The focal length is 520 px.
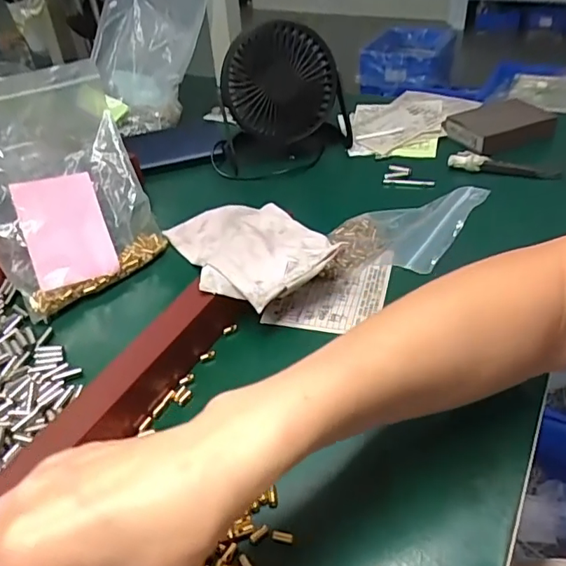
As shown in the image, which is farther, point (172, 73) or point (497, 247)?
point (172, 73)

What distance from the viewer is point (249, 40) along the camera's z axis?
22.87 inches

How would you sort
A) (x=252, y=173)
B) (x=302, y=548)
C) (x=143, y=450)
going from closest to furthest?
1. (x=143, y=450)
2. (x=302, y=548)
3. (x=252, y=173)

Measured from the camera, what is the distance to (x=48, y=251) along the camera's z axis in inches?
16.88

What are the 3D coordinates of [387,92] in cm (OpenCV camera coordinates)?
(42.2, -76.7, 210.8)

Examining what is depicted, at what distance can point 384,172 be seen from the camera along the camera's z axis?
1.832ft

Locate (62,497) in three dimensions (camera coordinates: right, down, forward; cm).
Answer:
(-7.9, 7.7, 18.8)

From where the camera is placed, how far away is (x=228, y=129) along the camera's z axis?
603 millimetres

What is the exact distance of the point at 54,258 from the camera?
0.431 meters

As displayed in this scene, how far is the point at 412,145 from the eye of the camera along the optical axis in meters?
0.594

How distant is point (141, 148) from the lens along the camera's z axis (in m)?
0.638

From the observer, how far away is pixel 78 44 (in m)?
0.771

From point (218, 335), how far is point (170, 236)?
0.145 metres

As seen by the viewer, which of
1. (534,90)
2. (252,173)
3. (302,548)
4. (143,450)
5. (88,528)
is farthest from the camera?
(534,90)

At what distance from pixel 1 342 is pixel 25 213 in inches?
4.11

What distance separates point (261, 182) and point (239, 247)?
7.48 inches

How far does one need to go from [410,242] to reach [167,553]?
29.4cm

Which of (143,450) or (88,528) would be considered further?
(143,450)

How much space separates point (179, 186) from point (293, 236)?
0.251 metres

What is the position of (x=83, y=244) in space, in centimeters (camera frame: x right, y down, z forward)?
(-17.0, -3.3, 44.7)

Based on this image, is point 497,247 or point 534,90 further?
point 534,90

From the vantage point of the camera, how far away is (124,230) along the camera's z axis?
46.2cm

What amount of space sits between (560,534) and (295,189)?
31.48 inches
